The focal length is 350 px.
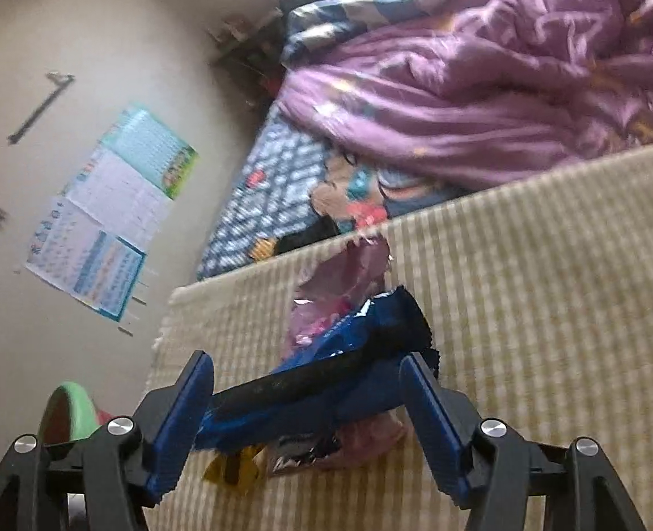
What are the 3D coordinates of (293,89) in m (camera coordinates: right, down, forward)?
(-0.125, -0.710, 1.278)

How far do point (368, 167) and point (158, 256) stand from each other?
1312 mm

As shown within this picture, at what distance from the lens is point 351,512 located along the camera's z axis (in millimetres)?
155

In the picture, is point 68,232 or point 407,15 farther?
point 68,232

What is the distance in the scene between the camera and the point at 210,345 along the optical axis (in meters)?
0.289

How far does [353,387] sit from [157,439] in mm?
97

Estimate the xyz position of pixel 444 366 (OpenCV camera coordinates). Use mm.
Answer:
(64, 54, 177)

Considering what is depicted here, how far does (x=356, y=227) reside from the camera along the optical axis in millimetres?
770

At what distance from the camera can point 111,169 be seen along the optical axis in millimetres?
1510

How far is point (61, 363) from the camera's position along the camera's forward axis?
115.0cm

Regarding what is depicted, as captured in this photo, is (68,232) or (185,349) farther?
(68,232)

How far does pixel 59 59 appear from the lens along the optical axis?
3.997ft

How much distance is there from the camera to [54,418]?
1.113ft

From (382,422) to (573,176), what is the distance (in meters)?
0.195

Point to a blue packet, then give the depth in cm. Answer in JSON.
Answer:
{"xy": [332, 371], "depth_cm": 14.8}

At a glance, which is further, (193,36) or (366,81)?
(193,36)

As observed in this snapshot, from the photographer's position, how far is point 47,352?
1.105m

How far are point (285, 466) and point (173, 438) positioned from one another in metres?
0.142
